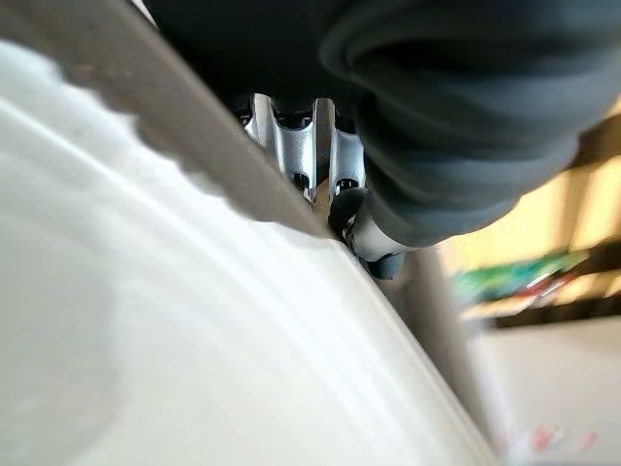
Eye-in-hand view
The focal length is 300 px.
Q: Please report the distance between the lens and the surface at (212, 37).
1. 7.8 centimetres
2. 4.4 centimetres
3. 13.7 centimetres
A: 1
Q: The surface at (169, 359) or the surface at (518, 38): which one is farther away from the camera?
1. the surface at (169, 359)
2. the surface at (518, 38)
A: 1
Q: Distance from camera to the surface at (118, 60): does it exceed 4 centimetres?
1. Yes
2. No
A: 1
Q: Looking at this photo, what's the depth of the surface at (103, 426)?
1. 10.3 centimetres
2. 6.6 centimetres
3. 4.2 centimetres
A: 2
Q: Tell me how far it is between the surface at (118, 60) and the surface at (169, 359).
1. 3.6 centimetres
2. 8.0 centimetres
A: 2
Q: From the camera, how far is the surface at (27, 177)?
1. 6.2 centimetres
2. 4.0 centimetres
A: 1
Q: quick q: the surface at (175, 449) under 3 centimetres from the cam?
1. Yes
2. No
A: 2
